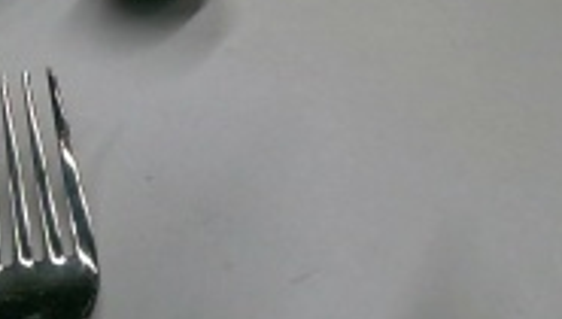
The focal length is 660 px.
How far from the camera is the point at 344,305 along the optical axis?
14.1cm

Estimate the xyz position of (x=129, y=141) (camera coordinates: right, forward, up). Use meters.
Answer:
(-0.038, 0.162, 0.004)

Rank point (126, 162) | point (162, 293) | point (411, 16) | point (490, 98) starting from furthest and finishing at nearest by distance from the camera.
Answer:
point (411, 16) → point (490, 98) → point (126, 162) → point (162, 293)

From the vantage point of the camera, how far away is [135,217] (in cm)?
14.8

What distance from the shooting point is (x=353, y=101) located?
18.2 centimetres

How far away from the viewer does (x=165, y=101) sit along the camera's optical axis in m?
0.173

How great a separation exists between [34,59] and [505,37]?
141 mm

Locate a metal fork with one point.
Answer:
(34, 250)

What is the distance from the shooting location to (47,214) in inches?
5.67

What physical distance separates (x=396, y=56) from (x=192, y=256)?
0.300 ft

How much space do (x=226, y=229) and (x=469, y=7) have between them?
120 millimetres

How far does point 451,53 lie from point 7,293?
0.464 ft

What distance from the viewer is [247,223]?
15.1cm

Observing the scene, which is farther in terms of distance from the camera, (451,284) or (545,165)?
(545,165)

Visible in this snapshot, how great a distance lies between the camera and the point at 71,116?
16.5 centimetres

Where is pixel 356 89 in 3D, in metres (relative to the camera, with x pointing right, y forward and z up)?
(0.021, 0.186, 0.019)

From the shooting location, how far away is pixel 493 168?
173mm

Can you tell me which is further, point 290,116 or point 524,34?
point 524,34
